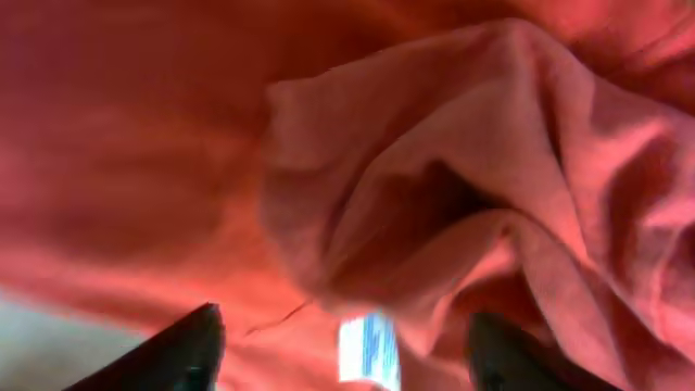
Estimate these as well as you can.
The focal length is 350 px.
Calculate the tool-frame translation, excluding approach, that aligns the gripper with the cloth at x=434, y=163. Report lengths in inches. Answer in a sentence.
In the end effector's frame, pointing the fingers straight at the cloth at x=434, y=163 calls for a shift of 1.1 in to the right and 1.3 in up.
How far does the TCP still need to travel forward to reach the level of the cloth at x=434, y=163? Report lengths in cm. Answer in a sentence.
Along the tool axis, the cloth at x=434, y=163 sits beyond the tool tip by 3.4 cm.
